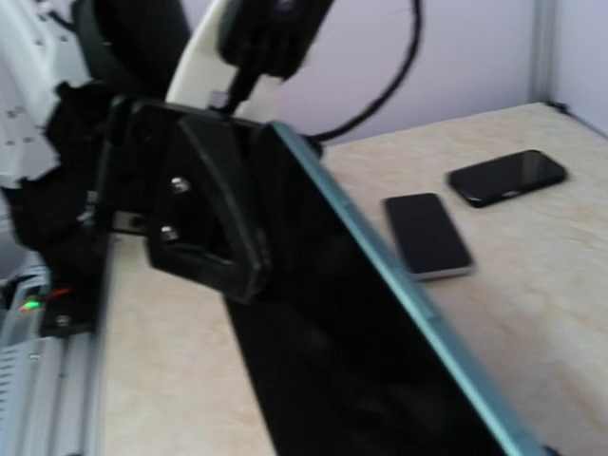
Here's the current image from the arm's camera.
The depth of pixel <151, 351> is 43.9cm.
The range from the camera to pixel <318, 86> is 71.5cm.
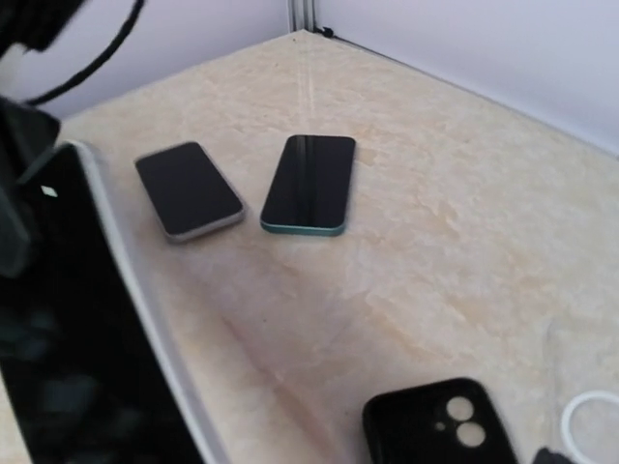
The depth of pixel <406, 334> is 32.2cm.
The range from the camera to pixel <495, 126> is 51.2cm.
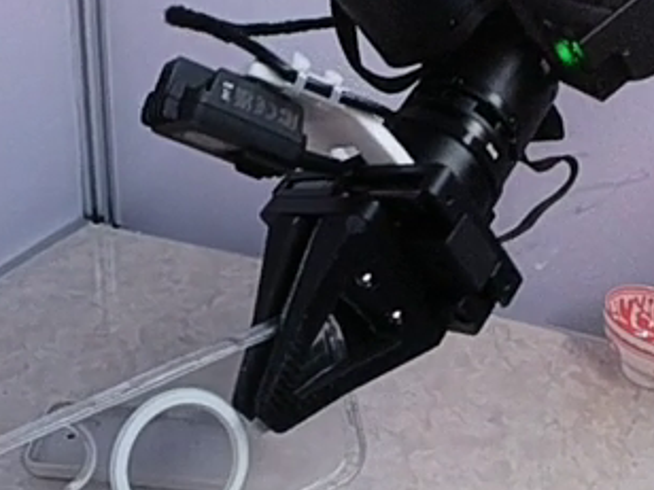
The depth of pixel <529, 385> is 61.6cm.
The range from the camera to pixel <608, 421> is 57.4cm.
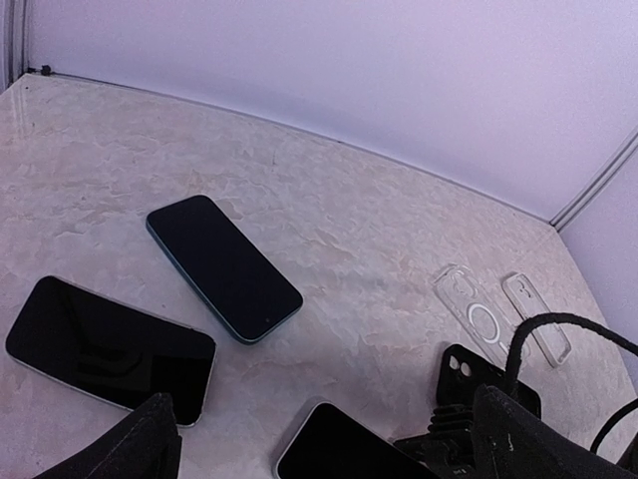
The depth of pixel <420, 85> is 49.5cm.
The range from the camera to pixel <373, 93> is 50.0cm.
